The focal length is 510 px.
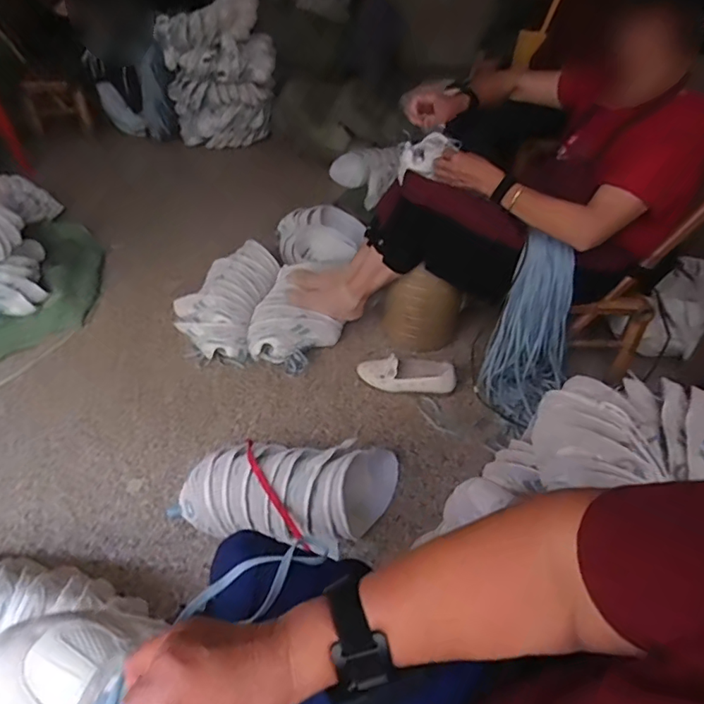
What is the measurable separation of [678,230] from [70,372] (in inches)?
55.81

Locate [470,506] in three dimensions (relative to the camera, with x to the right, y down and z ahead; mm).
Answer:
(178, 231, 772)

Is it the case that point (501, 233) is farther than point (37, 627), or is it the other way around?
point (501, 233)

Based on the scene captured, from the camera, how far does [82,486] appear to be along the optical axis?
1030 mm

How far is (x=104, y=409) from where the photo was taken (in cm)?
119.0

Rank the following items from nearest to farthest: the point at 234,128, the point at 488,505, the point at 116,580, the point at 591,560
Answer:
the point at 591,560
the point at 488,505
the point at 116,580
the point at 234,128

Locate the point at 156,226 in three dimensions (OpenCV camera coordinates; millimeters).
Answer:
(-677, -437, 1785)

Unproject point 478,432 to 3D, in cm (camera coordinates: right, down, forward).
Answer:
(28.6, 18.1, 116.2)

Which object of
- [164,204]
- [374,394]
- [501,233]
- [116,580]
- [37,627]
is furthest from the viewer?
[164,204]

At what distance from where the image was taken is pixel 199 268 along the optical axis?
5.375 feet

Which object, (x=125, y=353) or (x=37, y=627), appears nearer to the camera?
(x=37, y=627)

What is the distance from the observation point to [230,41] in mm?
2295

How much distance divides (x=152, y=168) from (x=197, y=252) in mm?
665

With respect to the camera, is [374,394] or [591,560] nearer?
[591,560]

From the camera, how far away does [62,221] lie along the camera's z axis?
1.825 metres

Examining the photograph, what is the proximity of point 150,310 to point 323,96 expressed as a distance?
1226mm

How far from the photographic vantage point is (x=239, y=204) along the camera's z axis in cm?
188.2

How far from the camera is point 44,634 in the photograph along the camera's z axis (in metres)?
0.382

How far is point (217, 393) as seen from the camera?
125.4cm

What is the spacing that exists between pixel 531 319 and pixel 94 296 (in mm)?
1209

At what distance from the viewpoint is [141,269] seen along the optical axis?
5.323 feet

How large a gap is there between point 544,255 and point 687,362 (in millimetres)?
491

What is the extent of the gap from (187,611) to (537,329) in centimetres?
94.9
